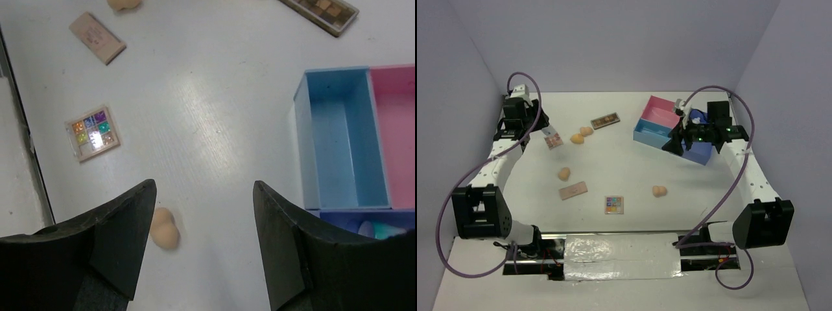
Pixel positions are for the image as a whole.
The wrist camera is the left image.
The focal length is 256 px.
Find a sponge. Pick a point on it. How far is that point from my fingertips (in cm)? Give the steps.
Where the fingertips would meet: pixel (203, 186), depth: about 14.9 cm
Sponge: pixel (163, 229), depth: about 32.7 cm
Ahead = object depth - fingertip depth = 32.7 - 14.9 = 17.8 cm
Right of the fingertips: about -5.9 cm
Down from the fingertips: about 7.8 cm
Straight-line distance = sqrt(ahead^2 + right^2 + down^2) = sqrt(17.8^2 + (-5.9)^2 + 7.8^2) = 20.3 cm
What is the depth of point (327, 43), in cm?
39.2
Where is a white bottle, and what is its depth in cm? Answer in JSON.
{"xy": [378, 229], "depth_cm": 28.8}
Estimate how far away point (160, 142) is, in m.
0.385
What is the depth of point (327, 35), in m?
0.395
